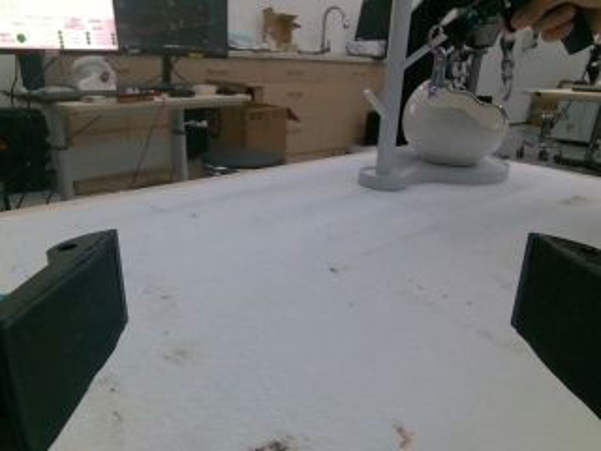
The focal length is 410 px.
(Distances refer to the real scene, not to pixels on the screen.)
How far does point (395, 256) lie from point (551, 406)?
0.493ft

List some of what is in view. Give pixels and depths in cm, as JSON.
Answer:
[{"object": "bowl", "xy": [453, 121], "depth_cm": 51.1}]

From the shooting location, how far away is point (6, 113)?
2.072m

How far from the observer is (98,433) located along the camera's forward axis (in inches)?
5.59

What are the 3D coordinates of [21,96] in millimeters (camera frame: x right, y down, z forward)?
(-960, -444, 1332)

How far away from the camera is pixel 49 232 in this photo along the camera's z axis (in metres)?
0.308

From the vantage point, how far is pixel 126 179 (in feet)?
6.159

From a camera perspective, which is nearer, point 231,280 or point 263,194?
point 231,280

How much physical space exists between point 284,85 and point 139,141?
1318 millimetres

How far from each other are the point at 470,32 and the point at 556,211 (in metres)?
0.210

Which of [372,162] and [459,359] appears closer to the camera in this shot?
[459,359]

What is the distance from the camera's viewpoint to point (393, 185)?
480 mm

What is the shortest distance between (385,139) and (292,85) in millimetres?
2577

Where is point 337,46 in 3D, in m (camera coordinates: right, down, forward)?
(0.278, -1.385, 3.147)

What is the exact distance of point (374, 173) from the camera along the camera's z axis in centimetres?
49.8

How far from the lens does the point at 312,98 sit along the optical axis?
119.37 inches

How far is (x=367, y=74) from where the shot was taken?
10.736ft

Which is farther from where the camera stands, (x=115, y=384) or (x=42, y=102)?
(x=42, y=102)
